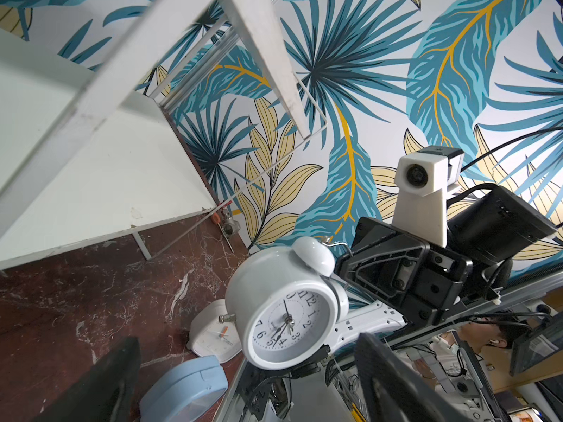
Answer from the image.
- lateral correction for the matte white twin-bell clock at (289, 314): Right.
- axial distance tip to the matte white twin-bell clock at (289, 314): 7.0 cm.
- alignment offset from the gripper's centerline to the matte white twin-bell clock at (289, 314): Right 3.3 cm, then down 6.5 cm.
